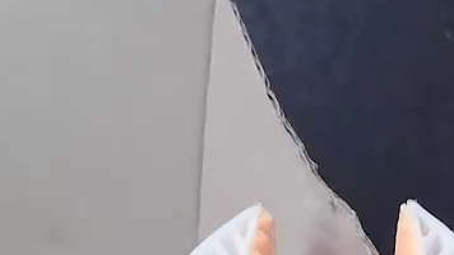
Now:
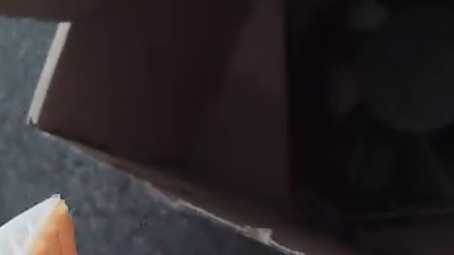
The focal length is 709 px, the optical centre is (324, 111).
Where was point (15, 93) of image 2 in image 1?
out of view
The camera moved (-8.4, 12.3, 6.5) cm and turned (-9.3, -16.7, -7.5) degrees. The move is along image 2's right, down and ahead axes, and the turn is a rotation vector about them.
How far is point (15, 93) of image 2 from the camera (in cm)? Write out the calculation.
Same point in image 1: out of view, so can't triangulate
Depth by eye ≈ 34.7 cm
